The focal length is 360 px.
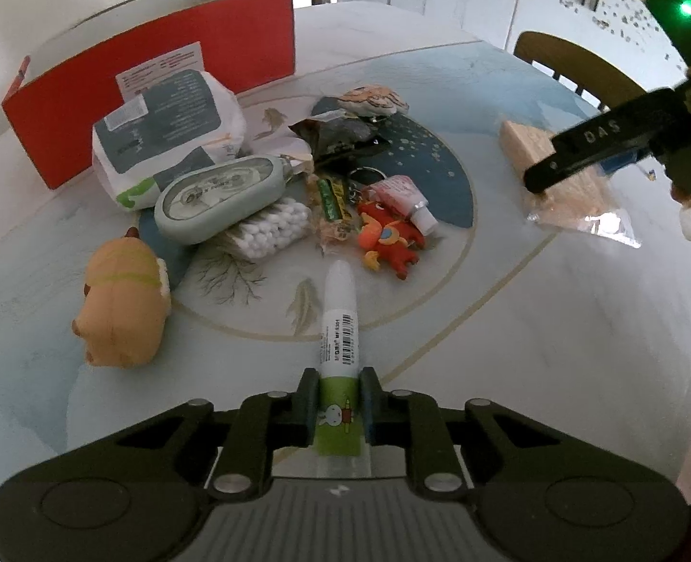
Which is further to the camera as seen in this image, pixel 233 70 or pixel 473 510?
pixel 233 70

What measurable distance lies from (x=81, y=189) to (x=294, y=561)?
1.090 feet

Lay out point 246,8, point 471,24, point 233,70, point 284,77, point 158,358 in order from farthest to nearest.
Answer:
point 471,24 > point 284,77 > point 233,70 > point 246,8 > point 158,358

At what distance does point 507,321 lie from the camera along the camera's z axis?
193mm

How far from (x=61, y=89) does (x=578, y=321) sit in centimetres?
42.0

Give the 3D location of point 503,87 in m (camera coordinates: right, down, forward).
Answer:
(0.192, -0.234, 0.360)

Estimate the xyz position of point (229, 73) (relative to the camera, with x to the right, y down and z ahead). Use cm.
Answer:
(-11.1, -20.3, 29.6)

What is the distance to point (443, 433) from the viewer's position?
7.8 cm

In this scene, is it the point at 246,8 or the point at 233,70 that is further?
the point at 233,70

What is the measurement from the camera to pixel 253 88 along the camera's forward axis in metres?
0.33

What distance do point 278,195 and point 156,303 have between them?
3.58 inches

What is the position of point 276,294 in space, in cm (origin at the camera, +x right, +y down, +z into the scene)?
(-3.8, 0.8, 19.8)

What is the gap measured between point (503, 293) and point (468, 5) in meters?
2.32

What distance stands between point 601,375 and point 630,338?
0.04 metres

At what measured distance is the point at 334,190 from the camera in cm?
22.0

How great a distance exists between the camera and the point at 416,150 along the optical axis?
273mm

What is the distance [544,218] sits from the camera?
0.24 meters

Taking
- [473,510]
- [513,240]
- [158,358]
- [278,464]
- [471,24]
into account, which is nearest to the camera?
[473,510]

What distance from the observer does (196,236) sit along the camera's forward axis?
187mm

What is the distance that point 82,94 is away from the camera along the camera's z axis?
0.686ft

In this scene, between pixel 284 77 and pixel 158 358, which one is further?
pixel 284 77

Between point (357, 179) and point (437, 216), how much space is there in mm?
62

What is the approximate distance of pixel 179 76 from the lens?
0.727 feet
